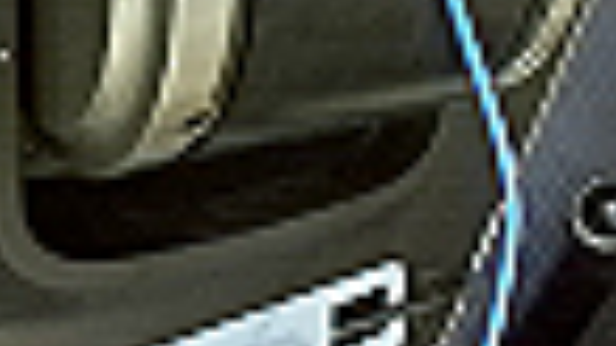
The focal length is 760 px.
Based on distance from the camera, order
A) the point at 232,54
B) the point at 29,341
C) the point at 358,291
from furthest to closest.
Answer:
the point at 358,291 > the point at 29,341 > the point at 232,54

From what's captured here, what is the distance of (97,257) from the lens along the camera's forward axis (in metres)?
0.25

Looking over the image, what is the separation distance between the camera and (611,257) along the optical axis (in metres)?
1.24

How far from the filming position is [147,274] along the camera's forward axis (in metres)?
0.26

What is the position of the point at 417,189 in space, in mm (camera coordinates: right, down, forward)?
(54, 8, 382)

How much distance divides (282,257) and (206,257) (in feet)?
0.21

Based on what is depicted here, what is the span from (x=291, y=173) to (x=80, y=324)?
4.33 inches

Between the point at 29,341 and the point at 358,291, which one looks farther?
the point at 358,291

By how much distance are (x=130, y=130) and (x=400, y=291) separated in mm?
235

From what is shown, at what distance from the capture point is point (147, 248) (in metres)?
0.26

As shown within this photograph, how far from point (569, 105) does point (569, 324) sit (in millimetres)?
479

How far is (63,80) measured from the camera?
0.643 feet

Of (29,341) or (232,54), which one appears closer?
(232,54)

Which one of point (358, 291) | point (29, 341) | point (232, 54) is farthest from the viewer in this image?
point (358, 291)

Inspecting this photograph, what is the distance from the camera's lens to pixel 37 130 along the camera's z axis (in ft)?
0.71

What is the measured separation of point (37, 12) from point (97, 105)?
3.6 centimetres

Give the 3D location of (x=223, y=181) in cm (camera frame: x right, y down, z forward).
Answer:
(-3.6, 0.3, 31.8)

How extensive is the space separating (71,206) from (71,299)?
3.3 centimetres

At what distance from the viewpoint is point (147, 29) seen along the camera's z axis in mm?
170

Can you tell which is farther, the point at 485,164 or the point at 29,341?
the point at 485,164

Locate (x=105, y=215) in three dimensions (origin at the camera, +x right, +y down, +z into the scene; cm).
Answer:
(-7.4, 1.5, 27.2)

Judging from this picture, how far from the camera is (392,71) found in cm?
22.2

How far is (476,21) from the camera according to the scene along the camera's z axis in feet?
0.76
